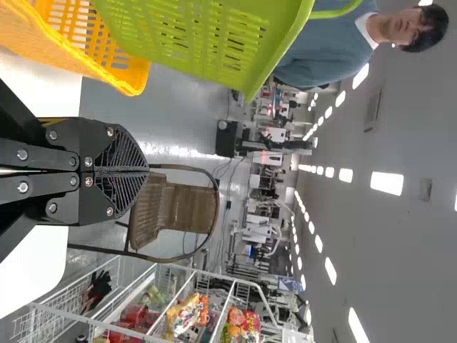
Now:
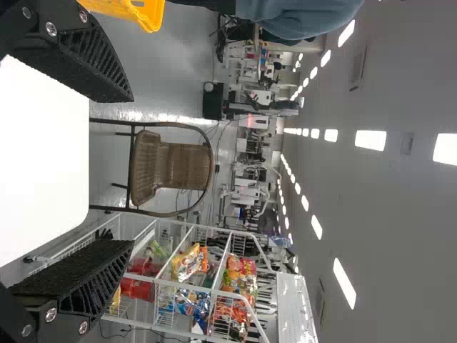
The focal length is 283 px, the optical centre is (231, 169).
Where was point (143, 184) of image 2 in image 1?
[144, 226]
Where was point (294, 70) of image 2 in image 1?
[309, 109]
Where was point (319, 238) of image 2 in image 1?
[333, 283]
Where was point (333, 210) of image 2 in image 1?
[348, 254]
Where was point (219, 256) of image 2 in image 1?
[223, 302]
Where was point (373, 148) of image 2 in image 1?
[390, 192]
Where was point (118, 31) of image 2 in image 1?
hidden
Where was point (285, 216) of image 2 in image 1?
[298, 255]
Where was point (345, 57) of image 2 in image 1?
[360, 98]
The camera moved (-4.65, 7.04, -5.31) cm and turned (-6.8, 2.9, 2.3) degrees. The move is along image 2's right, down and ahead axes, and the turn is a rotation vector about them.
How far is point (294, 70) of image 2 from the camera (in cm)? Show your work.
In image 1: (309, 109)
Lens distortion: small
With the camera's turn undone = (309, 109) rotated by (6.8, -2.9, -2.3) degrees = (293, 71)
Shift in x = 293 - 294 = -1 px, too small to triangulate
Depth ~ 867.5 cm
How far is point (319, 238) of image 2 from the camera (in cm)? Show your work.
In image 1: (333, 283)
Lens distortion: small
With the camera's turn undone = (333, 283) rotated by (6.8, -2.9, -2.3) degrees = (317, 240)
Shift in x = 317 - 319 = -2 px, too small to triangulate
Depth ~ 690.8 cm
